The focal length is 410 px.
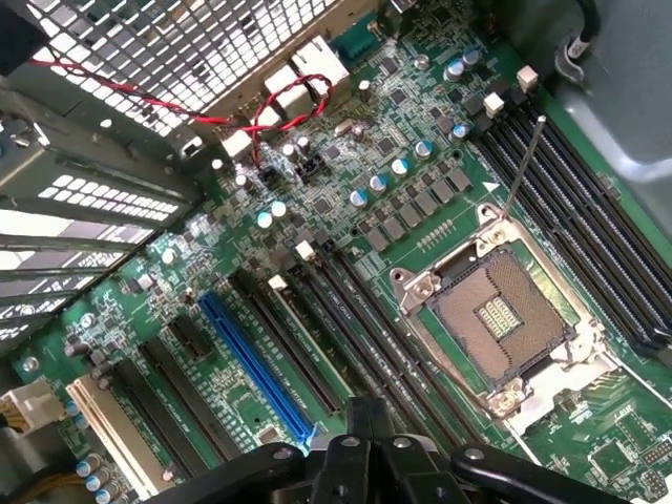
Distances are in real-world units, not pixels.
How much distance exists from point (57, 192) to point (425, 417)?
19.0cm

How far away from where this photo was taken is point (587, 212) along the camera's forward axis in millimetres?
204

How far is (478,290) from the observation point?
0.694 ft

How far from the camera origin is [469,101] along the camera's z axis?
0.684 ft

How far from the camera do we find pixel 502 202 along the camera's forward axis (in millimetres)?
213

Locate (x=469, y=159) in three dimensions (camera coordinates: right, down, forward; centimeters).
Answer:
(7.0, -5.1, 21.5)

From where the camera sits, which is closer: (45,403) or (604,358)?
(604,358)

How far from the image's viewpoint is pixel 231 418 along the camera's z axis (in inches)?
8.75

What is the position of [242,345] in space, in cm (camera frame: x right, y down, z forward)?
(-4.8, 4.6, 21.1)

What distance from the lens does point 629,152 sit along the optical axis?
199 mm

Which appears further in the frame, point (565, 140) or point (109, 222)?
point (565, 140)

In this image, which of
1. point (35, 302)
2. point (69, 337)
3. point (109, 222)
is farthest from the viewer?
point (69, 337)

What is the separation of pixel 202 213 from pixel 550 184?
0.183 metres

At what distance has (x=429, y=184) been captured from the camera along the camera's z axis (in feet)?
0.705

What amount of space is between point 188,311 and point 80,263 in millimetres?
57

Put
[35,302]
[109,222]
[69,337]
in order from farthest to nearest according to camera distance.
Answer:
1. [69,337]
2. [35,302]
3. [109,222]

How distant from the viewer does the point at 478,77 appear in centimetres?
21.5

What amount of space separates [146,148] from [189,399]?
131mm

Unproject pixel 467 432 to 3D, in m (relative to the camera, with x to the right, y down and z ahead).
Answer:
(0.068, 0.090, 0.210)

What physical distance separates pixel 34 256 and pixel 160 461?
0.425ft

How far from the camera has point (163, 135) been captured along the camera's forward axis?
185 millimetres

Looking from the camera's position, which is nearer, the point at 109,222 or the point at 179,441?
the point at 109,222

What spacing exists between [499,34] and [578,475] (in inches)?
9.11
